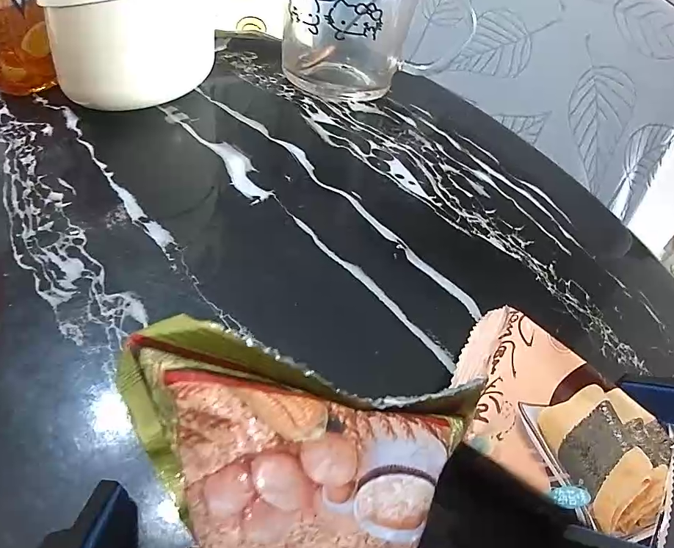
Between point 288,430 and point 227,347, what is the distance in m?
0.020

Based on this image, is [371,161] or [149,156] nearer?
[149,156]

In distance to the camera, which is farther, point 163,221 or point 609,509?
point 163,221

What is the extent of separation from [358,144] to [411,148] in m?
0.032

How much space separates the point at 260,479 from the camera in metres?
0.068

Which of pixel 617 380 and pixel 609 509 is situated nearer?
pixel 609 509

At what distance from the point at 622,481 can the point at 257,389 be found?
123mm

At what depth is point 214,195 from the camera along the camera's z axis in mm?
193

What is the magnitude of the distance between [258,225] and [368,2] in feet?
0.481

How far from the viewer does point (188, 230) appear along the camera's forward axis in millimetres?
175

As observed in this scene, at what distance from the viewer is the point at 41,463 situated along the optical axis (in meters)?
0.103

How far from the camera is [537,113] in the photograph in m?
0.491

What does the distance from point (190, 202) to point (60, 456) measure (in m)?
0.118

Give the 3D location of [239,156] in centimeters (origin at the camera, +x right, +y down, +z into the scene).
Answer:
(-4.5, -5.9, 21.6)

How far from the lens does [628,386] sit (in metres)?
0.155

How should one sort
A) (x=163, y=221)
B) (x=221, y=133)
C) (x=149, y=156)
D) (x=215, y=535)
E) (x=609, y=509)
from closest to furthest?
(x=215, y=535) → (x=609, y=509) → (x=163, y=221) → (x=149, y=156) → (x=221, y=133)

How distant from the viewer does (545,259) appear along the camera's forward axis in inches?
8.34

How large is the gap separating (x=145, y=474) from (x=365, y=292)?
0.331ft

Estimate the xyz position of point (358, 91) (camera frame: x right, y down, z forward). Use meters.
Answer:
(0.018, -0.116, 0.270)

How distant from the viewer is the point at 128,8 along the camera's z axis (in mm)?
180

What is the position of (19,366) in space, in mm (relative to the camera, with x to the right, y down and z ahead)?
(-106, 27, 122)

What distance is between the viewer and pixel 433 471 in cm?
7.9

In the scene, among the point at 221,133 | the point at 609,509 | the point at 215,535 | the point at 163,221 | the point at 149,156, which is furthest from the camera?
the point at 221,133
